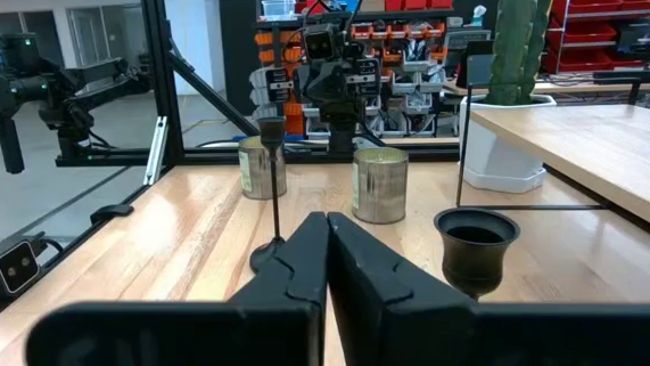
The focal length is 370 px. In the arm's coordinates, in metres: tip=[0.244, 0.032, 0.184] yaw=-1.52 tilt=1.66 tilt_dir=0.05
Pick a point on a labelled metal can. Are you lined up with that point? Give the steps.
Labelled metal can: at (380, 162)
Where the gripper would land if it went straight down: below the picture
Error right in the picture ≈ 0.104 m
Error up in the picture ≈ 0.369 m
Picture right, in the arm's axes = (cos(yaw), sin(yaw)) = (cos(-1.52), sin(-1.52)) = (0.051, -0.999)
Picture up, in the arm's axes = (-sin(yaw), cos(yaw)) = (0.999, 0.051)
Move = error right × picture right + error up × picture up = 0.104 × (0.051, -0.999) + 0.369 × (0.999, 0.051) = (0.374, -0.085) m
Target = tip + move = (0.244, 0.032) + (0.374, -0.085) = (0.618, -0.053) m
Distance to move = √(0.374² + (-0.085)²) = 0.384 m
Lined up (within 0.02 m)? 0.384 ≥ 0.02, so no
